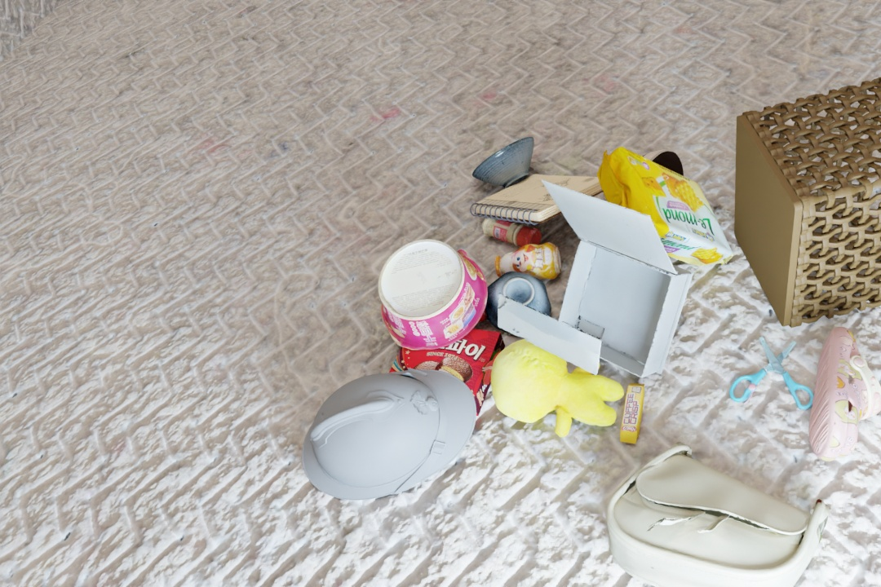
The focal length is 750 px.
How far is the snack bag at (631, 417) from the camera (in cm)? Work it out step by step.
Edges: (636, 383), (627, 444)
Actual span ≈ 8.7 cm
Span in the image = √((636 - 627)² + (444 - 383)²) = 62 px
Distance from the camera = focal length × actual span / span in the image = 750 × 8.7 / 62 = 105.2 cm
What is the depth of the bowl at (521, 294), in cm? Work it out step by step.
Edges: (485, 309), (547, 292)
Actual span ≈ 10.1 cm
Span in the image = √((547 - 485)² + (309 - 292)²) = 64 px
Distance from the camera = focal length × actual span / span in the image = 750 × 10.1 / 64 = 118.4 cm
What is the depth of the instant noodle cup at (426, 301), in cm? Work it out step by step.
Edges: (432, 239), (432, 348)
Actual span ≈ 17.2 cm
Span in the image = 348 - 239 = 109 px
Distance from the camera = focal length × actual span / span in the image = 750 × 17.2 / 109 = 118.3 cm
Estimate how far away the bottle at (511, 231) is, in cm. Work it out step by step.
Edges: (481, 228), (541, 239)
Actual span ≈ 10.7 cm
Span in the image = √((541 - 481)² + (239 - 228)²) = 61 px
Distance from the camera = focal length × actual span / span in the image = 750 × 10.7 / 61 = 131.6 cm
